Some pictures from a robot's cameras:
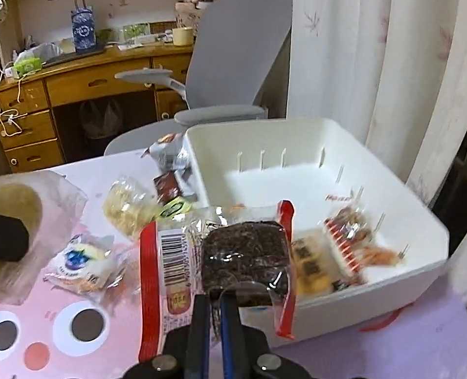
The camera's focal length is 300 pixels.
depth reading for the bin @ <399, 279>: 22.5 centimeters.
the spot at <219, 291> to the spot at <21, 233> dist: 8.6 centimeters.
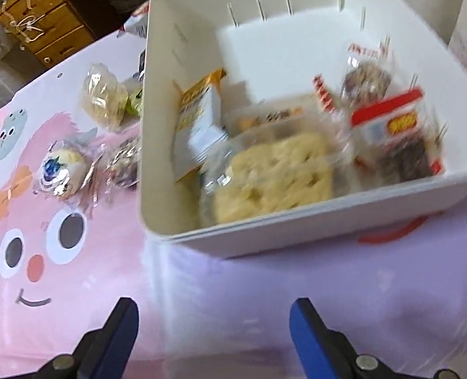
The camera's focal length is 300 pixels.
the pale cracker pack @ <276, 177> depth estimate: 18.5 centimeters.
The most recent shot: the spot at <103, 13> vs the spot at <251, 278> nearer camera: The spot at <251, 278>.
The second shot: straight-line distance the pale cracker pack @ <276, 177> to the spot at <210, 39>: 27.1 centimeters.
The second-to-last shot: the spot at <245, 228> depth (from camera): 13.9 centimeters.
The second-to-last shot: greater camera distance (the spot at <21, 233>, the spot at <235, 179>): The spot at <235, 179>.
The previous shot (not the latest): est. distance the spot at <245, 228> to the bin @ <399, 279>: 17.4 centimeters.
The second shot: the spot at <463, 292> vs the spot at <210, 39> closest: The spot at <463, 292>.
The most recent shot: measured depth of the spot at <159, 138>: 22.5 centimeters.
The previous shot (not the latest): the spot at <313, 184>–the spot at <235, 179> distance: 12.7 centimeters.
